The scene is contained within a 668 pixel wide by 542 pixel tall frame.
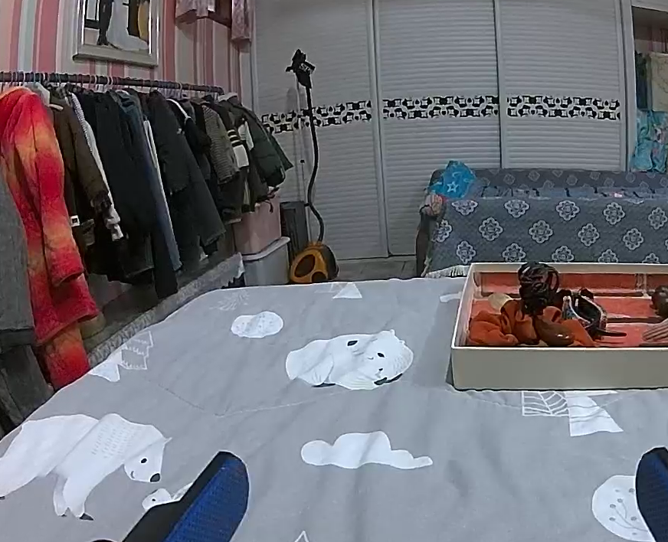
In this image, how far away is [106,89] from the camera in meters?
1.657

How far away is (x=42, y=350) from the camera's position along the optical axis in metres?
1.167

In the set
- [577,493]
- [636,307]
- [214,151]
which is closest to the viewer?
[577,493]

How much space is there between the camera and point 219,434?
314mm

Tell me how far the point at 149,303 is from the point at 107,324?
9.56 inches

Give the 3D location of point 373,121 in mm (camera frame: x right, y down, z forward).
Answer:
(268, -1160, 3544)

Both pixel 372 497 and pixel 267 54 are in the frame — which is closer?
pixel 372 497

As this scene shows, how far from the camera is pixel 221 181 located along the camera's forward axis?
2238 mm

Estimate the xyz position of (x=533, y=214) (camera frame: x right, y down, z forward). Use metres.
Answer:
(0.683, -0.208, 1.538)

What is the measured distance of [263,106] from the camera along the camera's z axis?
3.694 meters

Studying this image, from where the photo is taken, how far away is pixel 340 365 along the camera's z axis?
396 mm

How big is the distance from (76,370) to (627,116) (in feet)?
12.424

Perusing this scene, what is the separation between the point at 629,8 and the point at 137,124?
3504 mm

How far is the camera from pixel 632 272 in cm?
47.5

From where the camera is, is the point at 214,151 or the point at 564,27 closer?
the point at 214,151

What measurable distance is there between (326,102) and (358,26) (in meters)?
0.664

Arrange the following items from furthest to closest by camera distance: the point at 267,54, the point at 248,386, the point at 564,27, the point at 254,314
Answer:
the point at 267,54
the point at 564,27
the point at 254,314
the point at 248,386

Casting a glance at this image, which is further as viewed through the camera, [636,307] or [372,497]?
[636,307]

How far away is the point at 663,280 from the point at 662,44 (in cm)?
390.0

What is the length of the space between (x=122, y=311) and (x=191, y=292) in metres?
0.386

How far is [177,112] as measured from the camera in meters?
1.887

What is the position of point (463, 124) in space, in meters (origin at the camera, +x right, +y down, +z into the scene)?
(0.938, -1.132, 3.389)

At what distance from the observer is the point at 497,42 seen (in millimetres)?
3151
